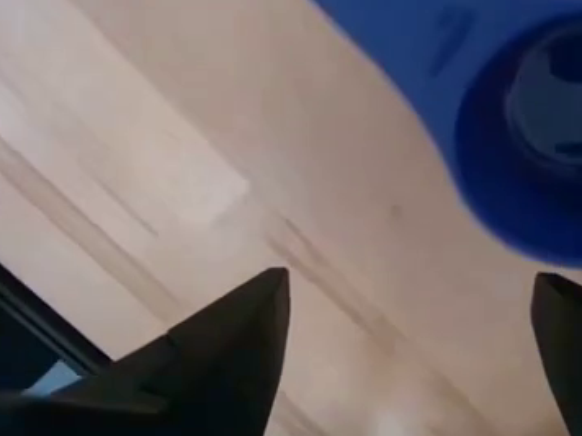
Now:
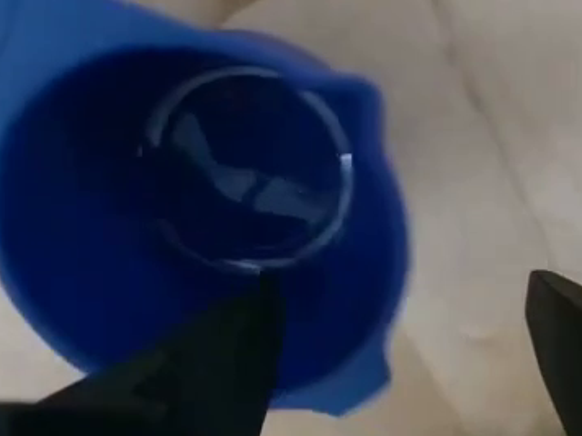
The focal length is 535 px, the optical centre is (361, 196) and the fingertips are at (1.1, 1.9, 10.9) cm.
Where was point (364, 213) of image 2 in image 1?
out of view
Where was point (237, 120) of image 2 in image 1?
out of view
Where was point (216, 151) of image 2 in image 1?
[566, 84]
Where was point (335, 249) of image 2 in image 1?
out of view
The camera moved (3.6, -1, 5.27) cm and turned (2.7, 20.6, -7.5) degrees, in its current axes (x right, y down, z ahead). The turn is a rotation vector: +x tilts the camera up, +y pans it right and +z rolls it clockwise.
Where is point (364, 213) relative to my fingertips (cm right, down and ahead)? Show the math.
Match in image 1: out of view, so can't triangulate
Estimated depth ≈ 11.1 cm
Right of the camera = (x - centre x) × depth / focal length = (364 - 361) × 11.1 / 535 = 0.1 cm
Down from the camera = (y - centre y) × depth / focal length = (213 - 196) × 11.1 / 535 = 0.4 cm
From the fingertips = (right, down, depth) - fingertips = (0.1, 0.4, 11.1) - (1.1, 1.9, 10.9) = (-1.0, -1.5, 0.2) cm
Between the fingers? maybe
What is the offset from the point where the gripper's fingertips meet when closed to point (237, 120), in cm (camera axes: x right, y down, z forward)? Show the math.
Match in image 1: out of view, so can't triangulate
Estimated depth ≈ 11.5 cm
Right of the camera = (x - centre x) × depth / focal length = (237 - 361) × 11.5 / 535 = -2.7 cm
Down from the camera = (y - centre y) × depth / focal length = (120 - 196) × 11.5 / 535 = -1.6 cm
From the fingertips = (right, down, depth) - fingertips = (-2.7, -1.6, 11.5) - (1.1, 1.9, 10.9) = (-3.8, -3.5, 0.6) cm
Between the fingers? no
